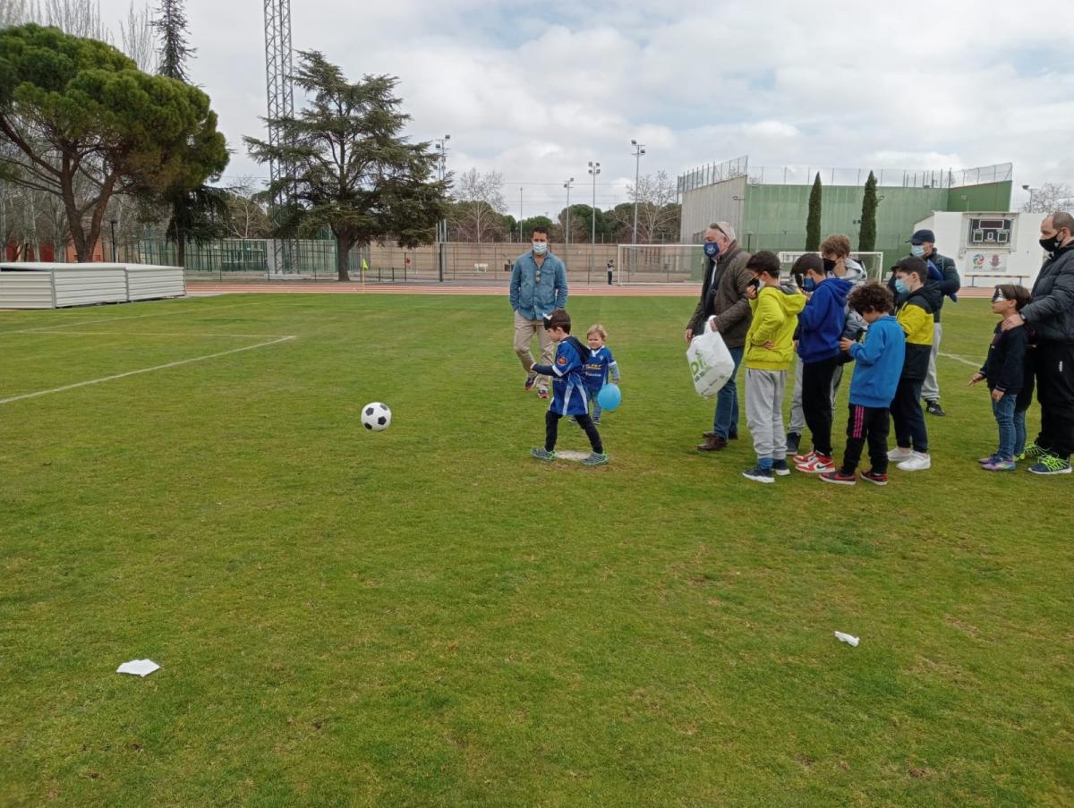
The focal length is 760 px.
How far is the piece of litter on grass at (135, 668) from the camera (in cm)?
324.0
